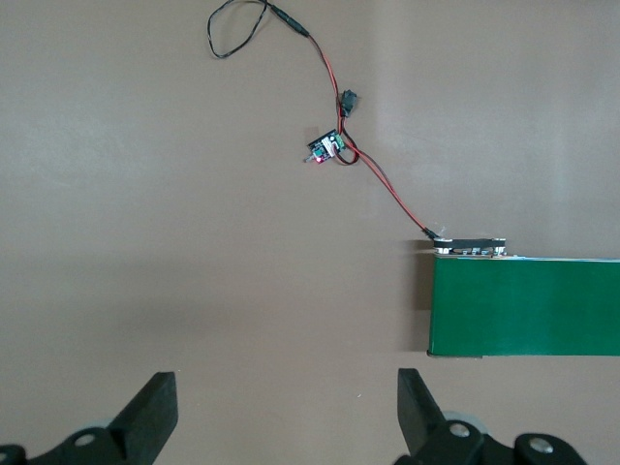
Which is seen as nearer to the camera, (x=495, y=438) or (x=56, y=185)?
(x=56, y=185)

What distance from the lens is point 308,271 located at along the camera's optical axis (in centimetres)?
61.1

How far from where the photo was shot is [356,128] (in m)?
0.59

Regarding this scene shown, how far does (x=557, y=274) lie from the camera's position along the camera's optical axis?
1.829 ft

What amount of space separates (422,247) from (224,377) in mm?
394

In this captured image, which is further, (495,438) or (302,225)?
(495,438)

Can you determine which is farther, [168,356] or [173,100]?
[168,356]

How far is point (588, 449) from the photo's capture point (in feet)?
2.19

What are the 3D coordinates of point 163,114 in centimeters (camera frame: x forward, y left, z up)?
(57.4, 23.1, 18.8)

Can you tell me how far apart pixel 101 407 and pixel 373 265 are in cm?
51.0

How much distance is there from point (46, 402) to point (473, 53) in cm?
89.1

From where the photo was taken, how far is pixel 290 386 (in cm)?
63.1

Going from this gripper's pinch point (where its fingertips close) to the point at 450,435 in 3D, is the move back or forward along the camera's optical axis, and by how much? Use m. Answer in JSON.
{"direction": "back", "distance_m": 0.062}

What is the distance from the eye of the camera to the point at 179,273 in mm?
602

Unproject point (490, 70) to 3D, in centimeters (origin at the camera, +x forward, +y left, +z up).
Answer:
(58.8, -28.0, 26.3)

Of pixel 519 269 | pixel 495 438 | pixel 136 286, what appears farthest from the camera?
pixel 495 438

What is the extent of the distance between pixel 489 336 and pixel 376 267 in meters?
0.20

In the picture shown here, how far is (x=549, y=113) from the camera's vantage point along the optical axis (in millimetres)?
599

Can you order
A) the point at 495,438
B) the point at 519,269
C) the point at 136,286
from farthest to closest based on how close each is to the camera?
the point at 495,438 → the point at 136,286 → the point at 519,269

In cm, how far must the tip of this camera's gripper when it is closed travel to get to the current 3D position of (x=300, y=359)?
48.4

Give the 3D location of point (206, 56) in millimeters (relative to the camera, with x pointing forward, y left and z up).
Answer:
(567, 162, 274)

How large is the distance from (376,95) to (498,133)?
207mm

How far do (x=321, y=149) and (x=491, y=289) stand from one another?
0.33 meters

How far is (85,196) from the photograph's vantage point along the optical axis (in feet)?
1.91

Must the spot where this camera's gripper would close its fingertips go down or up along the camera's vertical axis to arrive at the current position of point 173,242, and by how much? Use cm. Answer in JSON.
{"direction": "up", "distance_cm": 5.3}

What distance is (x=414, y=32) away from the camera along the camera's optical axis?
57.6cm

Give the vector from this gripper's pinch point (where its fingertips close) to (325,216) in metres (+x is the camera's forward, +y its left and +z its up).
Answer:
(0.438, -0.029, 0.095)
